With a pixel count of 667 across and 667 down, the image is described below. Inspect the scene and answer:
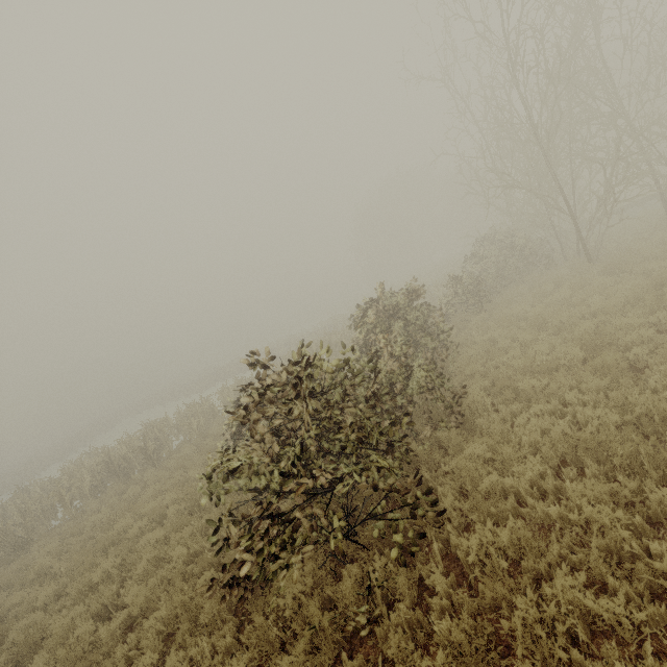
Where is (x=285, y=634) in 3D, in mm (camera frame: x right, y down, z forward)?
(-695, 4311, 4781)

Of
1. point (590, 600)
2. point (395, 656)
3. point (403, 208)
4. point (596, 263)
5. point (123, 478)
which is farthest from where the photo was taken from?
point (403, 208)

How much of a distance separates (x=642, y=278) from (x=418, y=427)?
9.01 metres

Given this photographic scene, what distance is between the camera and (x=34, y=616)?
7.76 metres

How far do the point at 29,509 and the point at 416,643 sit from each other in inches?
705

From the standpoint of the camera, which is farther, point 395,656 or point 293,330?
point 293,330

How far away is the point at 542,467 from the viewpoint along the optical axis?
507cm

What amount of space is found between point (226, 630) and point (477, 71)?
26696mm

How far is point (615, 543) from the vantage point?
386cm

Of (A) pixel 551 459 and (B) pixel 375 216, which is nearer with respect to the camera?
(A) pixel 551 459

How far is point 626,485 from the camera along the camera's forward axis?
4.13 meters

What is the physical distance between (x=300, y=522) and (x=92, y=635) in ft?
18.9

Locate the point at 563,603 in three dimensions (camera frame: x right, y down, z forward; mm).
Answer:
(2408, 2834, 3494)

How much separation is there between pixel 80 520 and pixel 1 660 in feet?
25.5

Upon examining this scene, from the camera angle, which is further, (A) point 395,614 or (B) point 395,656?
(A) point 395,614

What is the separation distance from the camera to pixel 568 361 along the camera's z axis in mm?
8328

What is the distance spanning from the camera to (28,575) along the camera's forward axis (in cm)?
966

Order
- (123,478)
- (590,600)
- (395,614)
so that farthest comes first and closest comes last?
(123,478) > (395,614) > (590,600)

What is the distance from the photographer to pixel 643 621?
3199 millimetres

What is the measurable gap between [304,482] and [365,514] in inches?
96.1

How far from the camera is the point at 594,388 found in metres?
6.41
